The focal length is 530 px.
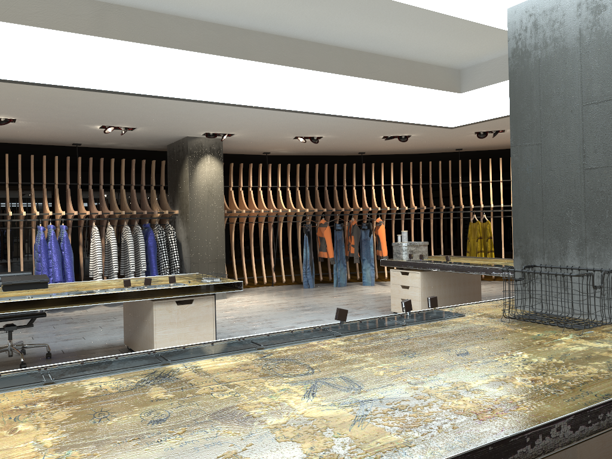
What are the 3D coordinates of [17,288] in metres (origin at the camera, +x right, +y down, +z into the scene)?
(-2.52, 0.60, 4.63)

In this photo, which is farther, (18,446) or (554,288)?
(554,288)

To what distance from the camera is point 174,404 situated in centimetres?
160

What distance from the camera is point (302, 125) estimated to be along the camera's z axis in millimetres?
8152

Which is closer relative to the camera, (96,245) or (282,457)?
(282,457)

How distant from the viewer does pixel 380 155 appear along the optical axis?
13009 millimetres

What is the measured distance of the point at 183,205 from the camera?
357 inches

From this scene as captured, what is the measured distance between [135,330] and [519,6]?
4.24 m

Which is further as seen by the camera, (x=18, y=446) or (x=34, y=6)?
(x=34, y=6)

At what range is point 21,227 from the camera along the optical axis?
8585 mm

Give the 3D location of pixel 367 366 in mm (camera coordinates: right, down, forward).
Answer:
(230, 544, 1972)

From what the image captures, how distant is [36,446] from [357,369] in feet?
3.48

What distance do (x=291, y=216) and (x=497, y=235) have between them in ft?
36.5

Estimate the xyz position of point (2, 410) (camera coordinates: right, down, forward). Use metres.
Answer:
(-0.91, 0.57, 1.59)

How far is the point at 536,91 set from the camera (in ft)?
9.87

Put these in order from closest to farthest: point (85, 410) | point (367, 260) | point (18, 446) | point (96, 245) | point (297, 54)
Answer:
point (18, 446), point (85, 410), point (297, 54), point (96, 245), point (367, 260)

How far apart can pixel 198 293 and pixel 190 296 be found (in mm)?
122

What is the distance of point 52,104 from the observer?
6.35m

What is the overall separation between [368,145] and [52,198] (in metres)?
9.73

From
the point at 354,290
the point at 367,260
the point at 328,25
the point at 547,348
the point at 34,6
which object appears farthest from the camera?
the point at 367,260

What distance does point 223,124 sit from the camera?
7855 mm

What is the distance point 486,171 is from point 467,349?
679 inches

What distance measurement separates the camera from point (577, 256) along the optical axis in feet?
9.27
